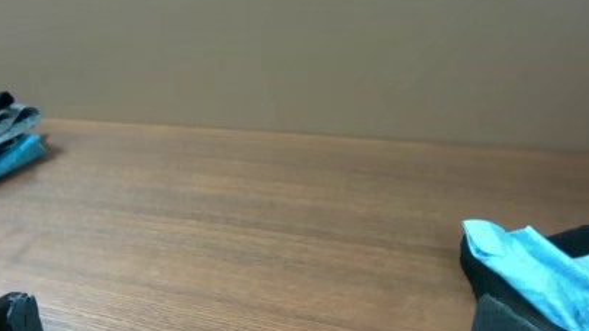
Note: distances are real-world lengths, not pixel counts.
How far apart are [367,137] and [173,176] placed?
258 mm

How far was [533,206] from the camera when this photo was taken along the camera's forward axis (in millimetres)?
476

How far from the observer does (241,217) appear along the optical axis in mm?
473

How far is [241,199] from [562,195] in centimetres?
32.4

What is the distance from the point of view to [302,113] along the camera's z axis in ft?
2.096

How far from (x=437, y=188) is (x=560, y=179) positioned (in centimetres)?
13.1

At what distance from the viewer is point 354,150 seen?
1.959ft

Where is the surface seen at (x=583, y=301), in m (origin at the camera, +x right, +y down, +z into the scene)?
(0.191, 0.090, 0.330)

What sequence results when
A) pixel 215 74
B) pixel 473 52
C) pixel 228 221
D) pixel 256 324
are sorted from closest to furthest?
pixel 256 324 → pixel 228 221 → pixel 473 52 → pixel 215 74

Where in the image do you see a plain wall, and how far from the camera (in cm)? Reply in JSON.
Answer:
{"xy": [276, 3], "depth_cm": 57.5}

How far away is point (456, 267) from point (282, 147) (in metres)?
0.282

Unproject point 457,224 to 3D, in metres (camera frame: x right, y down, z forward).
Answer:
(0.150, 0.054, 0.451)

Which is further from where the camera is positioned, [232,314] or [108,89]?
[108,89]

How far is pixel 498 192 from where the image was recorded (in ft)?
1.638

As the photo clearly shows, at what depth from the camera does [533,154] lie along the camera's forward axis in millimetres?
573

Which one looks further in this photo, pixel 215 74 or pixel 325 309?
pixel 215 74

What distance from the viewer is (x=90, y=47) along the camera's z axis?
0.668m

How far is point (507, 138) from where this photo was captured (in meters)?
0.590
